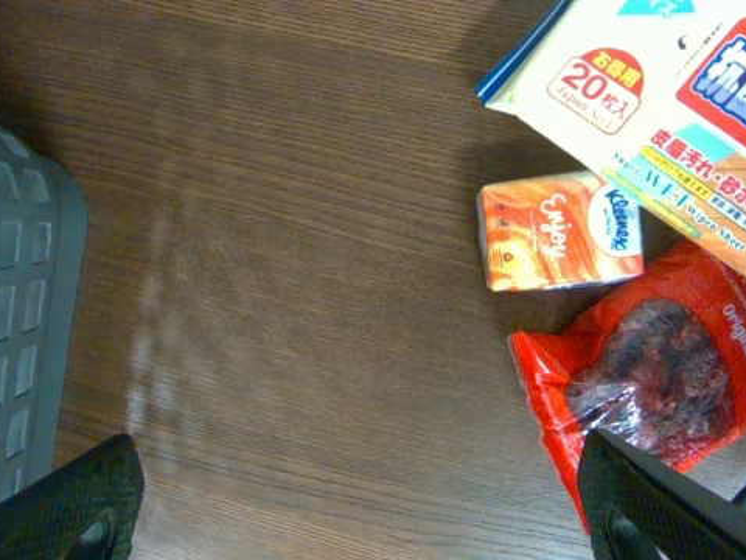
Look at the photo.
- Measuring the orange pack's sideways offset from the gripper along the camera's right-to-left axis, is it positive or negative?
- negative
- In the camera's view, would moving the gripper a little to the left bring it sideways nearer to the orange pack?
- no
